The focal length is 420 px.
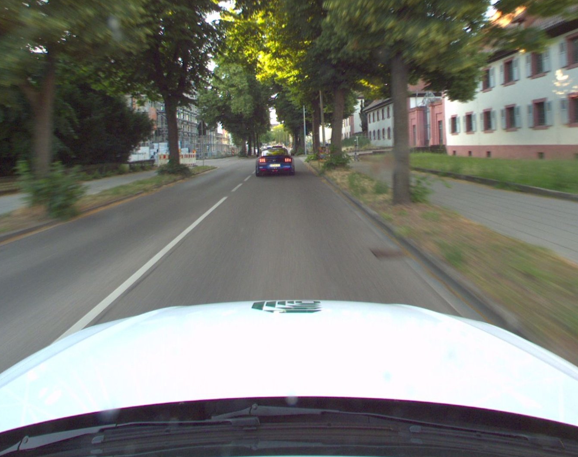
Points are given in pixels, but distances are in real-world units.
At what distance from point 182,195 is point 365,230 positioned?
8254 mm

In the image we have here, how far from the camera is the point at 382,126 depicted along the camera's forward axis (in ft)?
202

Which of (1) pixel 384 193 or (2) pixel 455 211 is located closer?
(2) pixel 455 211

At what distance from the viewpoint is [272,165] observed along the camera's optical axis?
62.9 feet

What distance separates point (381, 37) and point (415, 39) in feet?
2.47

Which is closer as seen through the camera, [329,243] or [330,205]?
[329,243]

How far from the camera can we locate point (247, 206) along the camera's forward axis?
10.9 metres

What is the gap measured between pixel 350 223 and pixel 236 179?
12.4 metres

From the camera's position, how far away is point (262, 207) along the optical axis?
35.1 feet

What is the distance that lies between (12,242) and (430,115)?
40432 millimetres

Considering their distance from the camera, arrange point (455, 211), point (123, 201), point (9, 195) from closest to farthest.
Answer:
point (455, 211), point (123, 201), point (9, 195)

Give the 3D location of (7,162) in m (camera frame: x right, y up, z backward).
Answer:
(-15.16, 3.50, -22.00)

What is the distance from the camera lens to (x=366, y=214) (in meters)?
9.03

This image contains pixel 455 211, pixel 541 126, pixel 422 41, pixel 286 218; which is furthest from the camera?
pixel 541 126

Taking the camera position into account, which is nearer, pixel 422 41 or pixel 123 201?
pixel 422 41

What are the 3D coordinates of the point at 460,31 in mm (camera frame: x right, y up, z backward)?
(3639, 4078, -8356)

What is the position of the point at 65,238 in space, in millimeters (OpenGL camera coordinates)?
(-4236, -157, -8041)

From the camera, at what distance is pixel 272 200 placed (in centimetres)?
1207

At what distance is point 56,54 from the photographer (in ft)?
31.6

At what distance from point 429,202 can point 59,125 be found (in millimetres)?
18756

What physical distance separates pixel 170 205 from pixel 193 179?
1002cm

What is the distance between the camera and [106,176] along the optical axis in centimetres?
2187

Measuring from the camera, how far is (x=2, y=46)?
7997 mm
